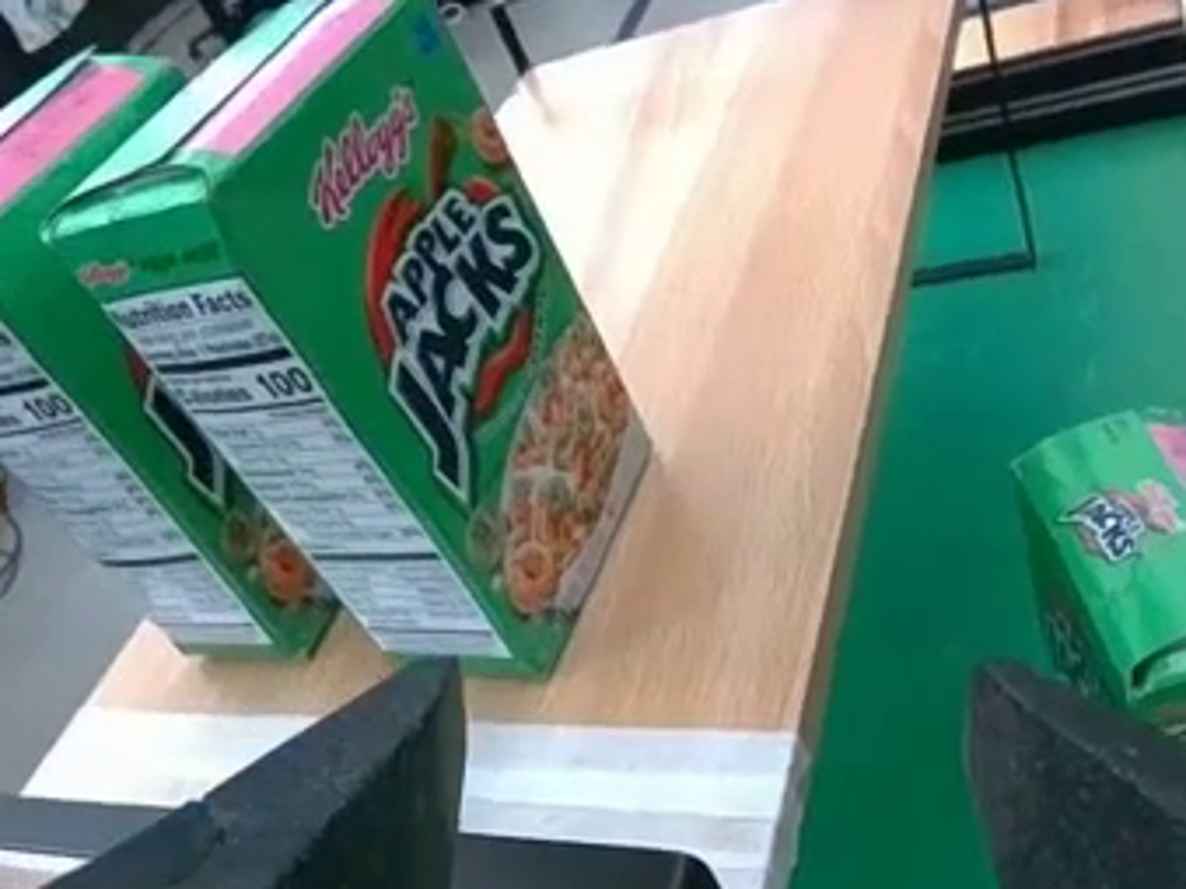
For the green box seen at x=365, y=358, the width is 3.1 inches.
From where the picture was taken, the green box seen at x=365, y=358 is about 7.6 inches away.
